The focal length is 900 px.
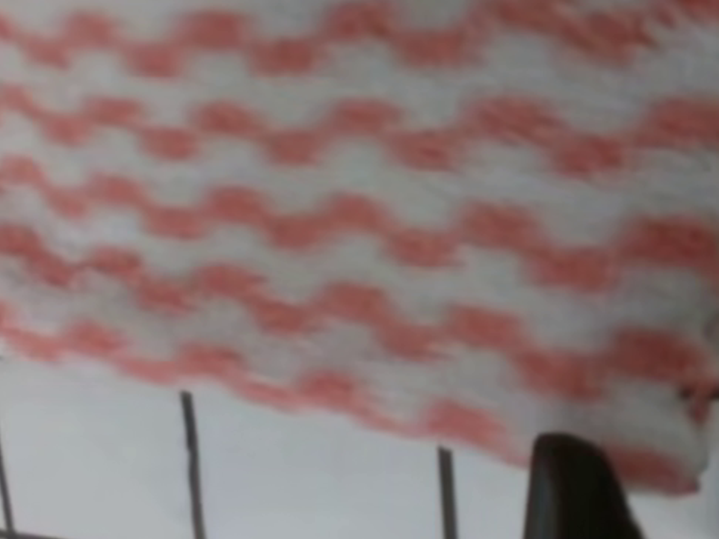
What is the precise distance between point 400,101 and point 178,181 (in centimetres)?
4.2

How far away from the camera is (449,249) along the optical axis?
5.42 inches

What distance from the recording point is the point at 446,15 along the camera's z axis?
134 mm

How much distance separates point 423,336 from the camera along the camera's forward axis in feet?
0.46

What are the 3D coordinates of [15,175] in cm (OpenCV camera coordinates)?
(-6.4, -1.8, 16.5)

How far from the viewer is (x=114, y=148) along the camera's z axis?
0.515 feet

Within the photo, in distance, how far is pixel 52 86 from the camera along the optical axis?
0.16m

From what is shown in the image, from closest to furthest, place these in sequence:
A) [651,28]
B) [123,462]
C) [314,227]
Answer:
[651,28], [314,227], [123,462]

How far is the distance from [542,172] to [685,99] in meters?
0.02

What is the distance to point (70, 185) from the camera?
161mm

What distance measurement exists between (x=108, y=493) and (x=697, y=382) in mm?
112

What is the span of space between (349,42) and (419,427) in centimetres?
6.1

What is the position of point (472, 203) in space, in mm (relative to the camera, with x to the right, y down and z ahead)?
(17, -10, 136)

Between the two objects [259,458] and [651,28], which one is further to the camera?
[259,458]

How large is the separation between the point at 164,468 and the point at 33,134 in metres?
0.07

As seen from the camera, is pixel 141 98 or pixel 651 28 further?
pixel 141 98

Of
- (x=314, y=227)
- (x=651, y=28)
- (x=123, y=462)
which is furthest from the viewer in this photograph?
(x=123, y=462)

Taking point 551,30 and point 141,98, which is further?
point 141,98

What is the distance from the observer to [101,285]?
16.0 cm

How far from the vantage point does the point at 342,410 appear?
0.475 feet

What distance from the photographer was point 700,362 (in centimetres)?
12.8

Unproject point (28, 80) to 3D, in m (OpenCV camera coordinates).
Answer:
(-0.060, -0.034, 0.160)

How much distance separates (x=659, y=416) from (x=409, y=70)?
0.06 m
